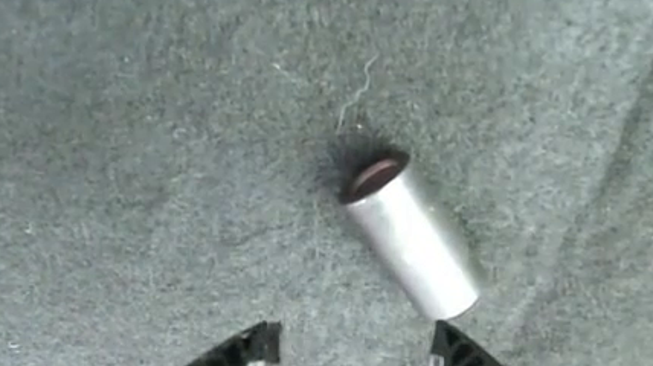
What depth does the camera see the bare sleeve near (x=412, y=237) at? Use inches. approximately 6 in
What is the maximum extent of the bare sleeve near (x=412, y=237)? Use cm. approximately 4 cm
